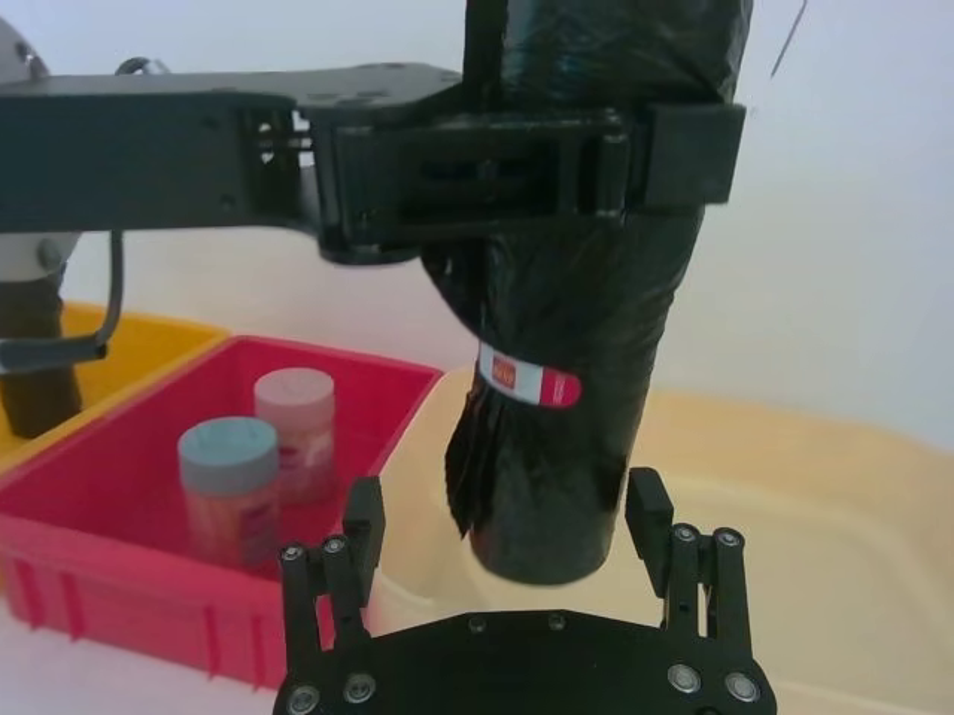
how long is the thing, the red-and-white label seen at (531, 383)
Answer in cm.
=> 2.8 cm
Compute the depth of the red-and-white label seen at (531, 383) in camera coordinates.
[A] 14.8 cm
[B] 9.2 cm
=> [A]
